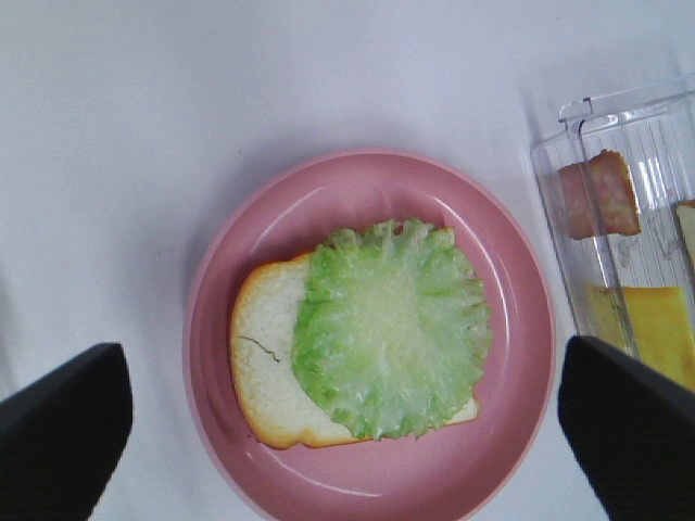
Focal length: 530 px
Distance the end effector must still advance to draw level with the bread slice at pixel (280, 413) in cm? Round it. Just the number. 12
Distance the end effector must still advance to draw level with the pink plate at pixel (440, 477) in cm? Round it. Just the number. 14
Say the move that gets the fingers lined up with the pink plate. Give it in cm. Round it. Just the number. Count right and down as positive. +6, +17
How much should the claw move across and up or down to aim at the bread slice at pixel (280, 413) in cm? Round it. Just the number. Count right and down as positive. -3, +11
